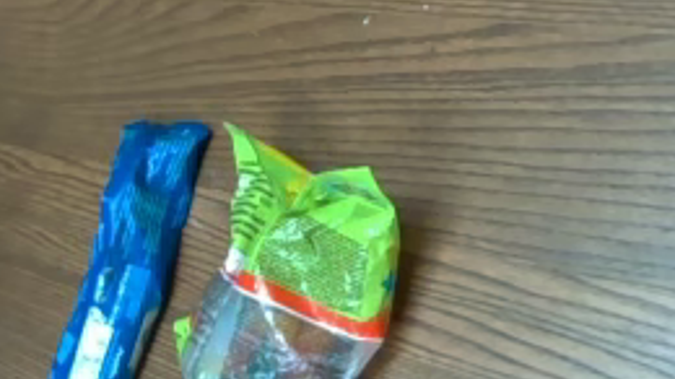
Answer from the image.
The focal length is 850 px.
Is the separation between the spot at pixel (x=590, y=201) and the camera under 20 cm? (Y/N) N.
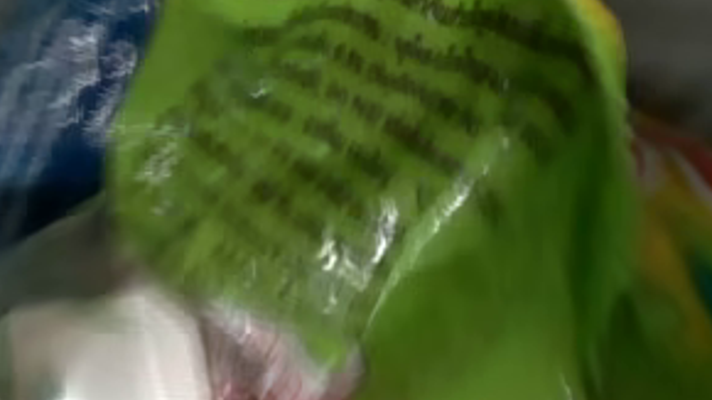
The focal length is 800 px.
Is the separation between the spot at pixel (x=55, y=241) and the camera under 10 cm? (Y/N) N.
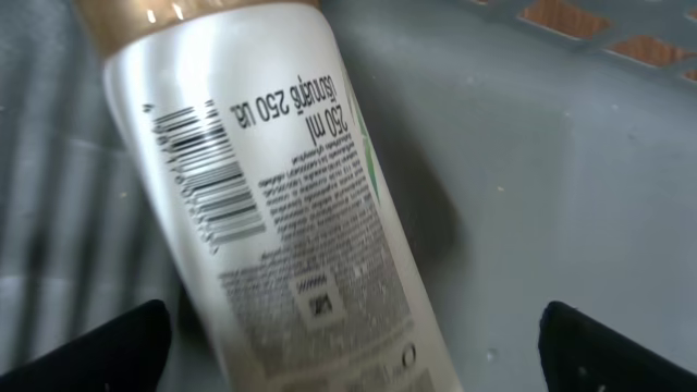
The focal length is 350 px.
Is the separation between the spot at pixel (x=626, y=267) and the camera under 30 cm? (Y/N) Y.
